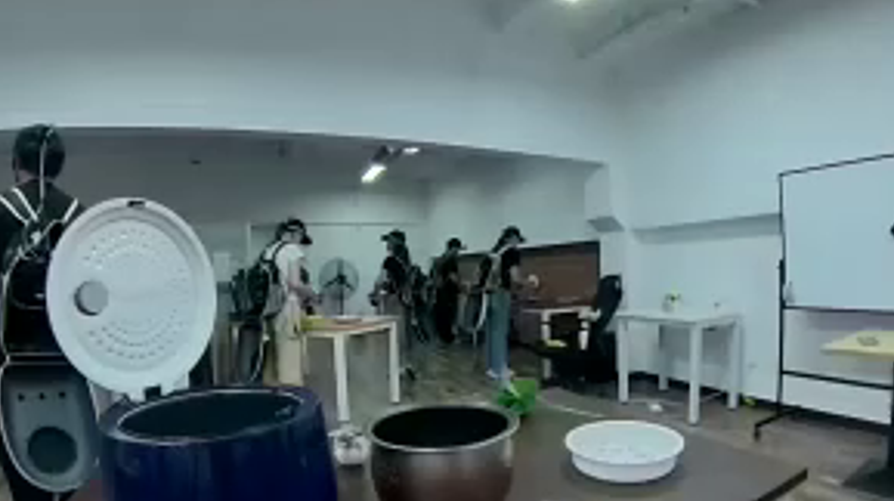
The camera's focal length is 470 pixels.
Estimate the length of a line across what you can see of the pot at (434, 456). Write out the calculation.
Physical size ~ 18.8 cm
Edges: (372, 462), (511, 462)
Size in the image = 511 - 372 = 139 px
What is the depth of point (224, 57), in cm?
276.7
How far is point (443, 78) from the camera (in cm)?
351.4
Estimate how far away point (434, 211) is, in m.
6.404
